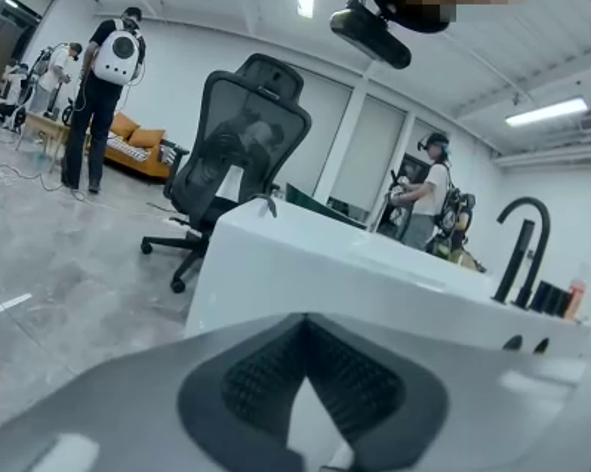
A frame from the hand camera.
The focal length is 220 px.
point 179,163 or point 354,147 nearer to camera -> Point 179,163
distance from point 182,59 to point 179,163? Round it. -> Around 3.2 m
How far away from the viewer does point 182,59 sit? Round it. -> Around 2.7 m
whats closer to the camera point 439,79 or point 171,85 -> Point 439,79
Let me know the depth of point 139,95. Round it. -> Around 2.8 m
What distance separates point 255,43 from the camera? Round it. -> Around 2.7 m
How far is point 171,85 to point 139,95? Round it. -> Around 0.6 m
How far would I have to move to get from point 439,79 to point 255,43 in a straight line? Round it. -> Around 2.9 m
